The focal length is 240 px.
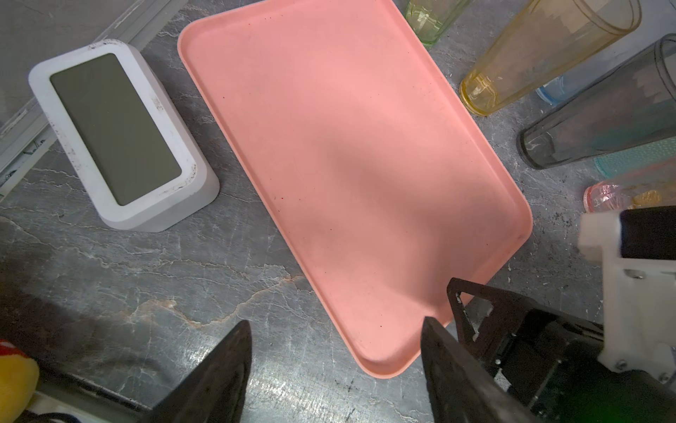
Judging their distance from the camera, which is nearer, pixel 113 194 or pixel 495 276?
pixel 113 194

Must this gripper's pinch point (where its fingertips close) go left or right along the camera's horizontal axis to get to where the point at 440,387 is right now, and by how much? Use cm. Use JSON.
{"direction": "right", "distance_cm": 3.6}

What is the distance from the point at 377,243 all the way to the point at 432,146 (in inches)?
5.44

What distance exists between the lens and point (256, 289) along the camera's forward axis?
0.215 meters

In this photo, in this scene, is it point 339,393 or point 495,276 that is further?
point 495,276

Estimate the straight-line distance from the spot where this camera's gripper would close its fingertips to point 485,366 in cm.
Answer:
12.6

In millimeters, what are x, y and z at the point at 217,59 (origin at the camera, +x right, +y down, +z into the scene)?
(-131, -142, 256)

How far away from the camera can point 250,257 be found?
22.0cm

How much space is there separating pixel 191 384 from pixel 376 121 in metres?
0.274

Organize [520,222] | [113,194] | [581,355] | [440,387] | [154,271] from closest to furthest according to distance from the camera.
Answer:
[440,387] → [581,355] → [113,194] → [154,271] → [520,222]

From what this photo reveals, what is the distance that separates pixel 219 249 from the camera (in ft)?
0.707

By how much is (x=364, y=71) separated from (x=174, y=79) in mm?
211

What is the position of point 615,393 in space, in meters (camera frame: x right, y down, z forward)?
(0.141, 0.092, 0.120)

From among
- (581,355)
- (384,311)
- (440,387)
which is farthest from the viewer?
(384,311)

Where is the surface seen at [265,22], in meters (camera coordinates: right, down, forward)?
(-0.086, -0.196, 0.280)

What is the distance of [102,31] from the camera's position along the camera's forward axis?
280 millimetres

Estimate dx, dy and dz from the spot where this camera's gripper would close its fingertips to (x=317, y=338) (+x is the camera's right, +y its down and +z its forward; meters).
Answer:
(-0.018, 0.068, 0.124)

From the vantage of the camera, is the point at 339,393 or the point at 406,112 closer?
the point at 339,393

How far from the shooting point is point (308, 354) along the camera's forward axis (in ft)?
0.699

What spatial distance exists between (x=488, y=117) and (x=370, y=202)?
22.0cm

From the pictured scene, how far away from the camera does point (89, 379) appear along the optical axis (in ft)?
0.580

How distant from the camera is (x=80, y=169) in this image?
16.4 cm

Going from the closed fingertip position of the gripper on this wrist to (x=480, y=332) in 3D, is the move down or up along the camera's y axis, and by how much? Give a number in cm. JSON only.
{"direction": "down", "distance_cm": 3.7}

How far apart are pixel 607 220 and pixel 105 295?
0.365 metres

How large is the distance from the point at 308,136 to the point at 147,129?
13.9 cm

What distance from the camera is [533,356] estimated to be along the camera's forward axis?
0.140m

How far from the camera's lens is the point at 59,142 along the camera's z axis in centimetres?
20.4
